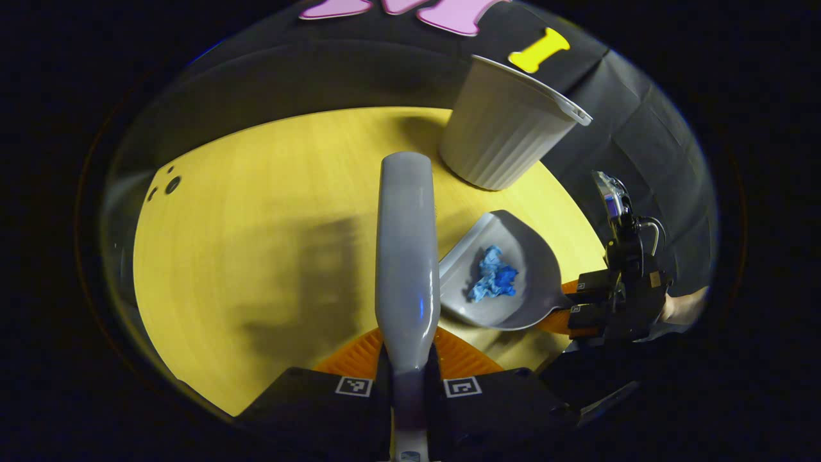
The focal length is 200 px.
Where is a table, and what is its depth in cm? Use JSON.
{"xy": [269, 192], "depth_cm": 26.2}
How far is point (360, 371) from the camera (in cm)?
7.6
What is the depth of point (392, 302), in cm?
9.9
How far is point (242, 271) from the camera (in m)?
0.200
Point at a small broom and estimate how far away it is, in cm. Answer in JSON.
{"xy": [406, 250], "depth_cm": 10.8}
